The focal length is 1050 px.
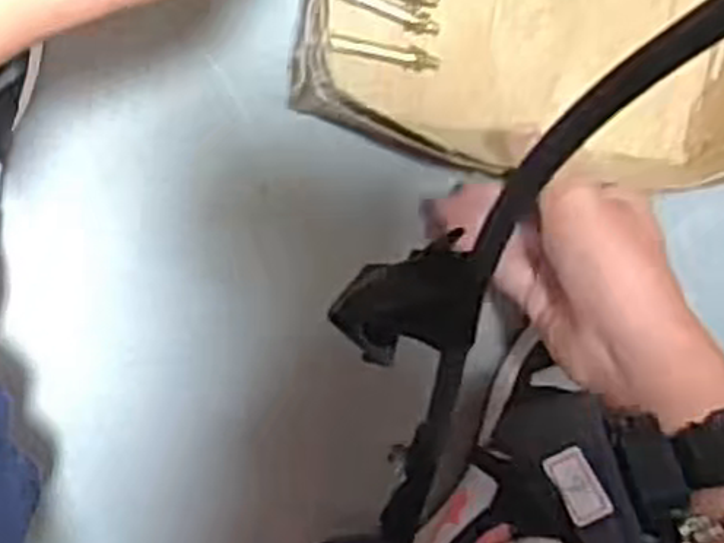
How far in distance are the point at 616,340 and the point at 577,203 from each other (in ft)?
0.185

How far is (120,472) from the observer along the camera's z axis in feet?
1.782

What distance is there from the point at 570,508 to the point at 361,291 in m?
0.209

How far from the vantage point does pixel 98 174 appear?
51.9cm

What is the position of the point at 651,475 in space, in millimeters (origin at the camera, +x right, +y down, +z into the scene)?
(96, 68, 379)

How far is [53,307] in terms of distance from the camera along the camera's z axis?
52.7 centimetres

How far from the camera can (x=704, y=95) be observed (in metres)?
0.555

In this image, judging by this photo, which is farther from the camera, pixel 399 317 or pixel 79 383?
pixel 79 383

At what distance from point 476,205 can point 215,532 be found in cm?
21.4

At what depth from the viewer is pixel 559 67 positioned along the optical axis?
55.3 centimetres

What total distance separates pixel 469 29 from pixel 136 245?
0.657 feet

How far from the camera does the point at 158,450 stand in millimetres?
544

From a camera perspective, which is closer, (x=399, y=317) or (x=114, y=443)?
(x=399, y=317)

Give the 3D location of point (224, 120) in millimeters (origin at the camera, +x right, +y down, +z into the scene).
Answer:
(-70, -76, 525)

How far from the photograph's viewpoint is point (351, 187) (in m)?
0.529

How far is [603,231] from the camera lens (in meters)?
0.430

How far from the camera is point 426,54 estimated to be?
531 mm

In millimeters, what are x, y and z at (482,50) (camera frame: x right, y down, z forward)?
(59, -112, 542)

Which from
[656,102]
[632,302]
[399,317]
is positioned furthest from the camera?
[656,102]

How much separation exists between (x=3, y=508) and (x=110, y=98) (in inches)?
8.79

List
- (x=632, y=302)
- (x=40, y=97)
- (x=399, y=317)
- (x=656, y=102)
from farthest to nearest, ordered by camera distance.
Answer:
(x=656, y=102), (x=40, y=97), (x=632, y=302), (x=399, y=317)

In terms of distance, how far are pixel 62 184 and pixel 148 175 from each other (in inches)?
1.73
